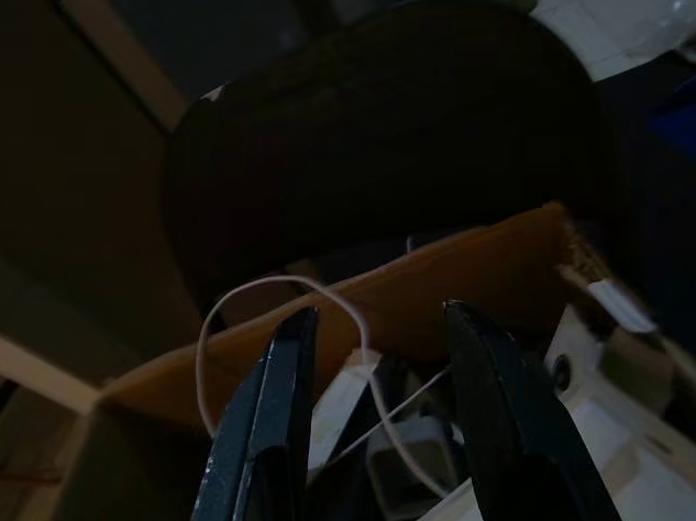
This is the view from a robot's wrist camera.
depth check: the point at <552, 442> vs the point at <252, 113>, which is farther
Reply in plain English. Checking the point at <552, 442> against the point at <252, 113>, the farther from the camera turns out to be the point at <252, 113>.
depth check: the point at <319, 110> vs the point at <620, 288>, which is farther
Reply in plain English. Checking the point at <319, 110> against the point at <620, 288>, the farther from the camera turns out to be the point at <319, 110>.
depth check: the point at <412, 290> vs the point at <331, 502>, which is farther
Reply in plain English. Checking the point at <412, 290> against the point at <331, 502>, the farther from the camera turns out to be the point at <412, 290>.
